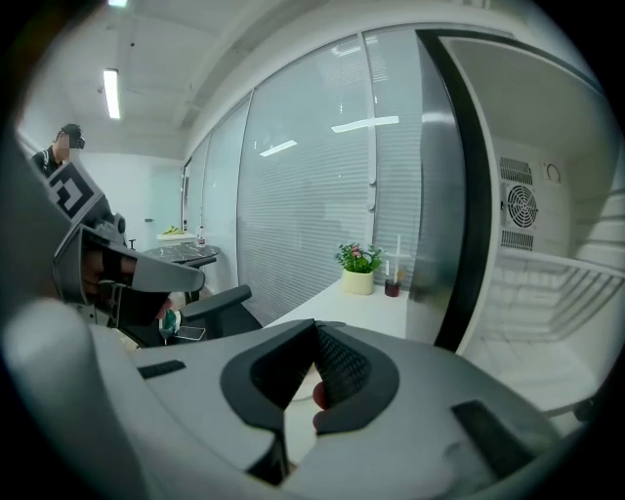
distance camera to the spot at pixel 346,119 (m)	0.579
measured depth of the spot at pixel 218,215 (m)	1.392
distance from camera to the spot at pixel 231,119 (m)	1.202
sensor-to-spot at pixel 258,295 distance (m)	1.091
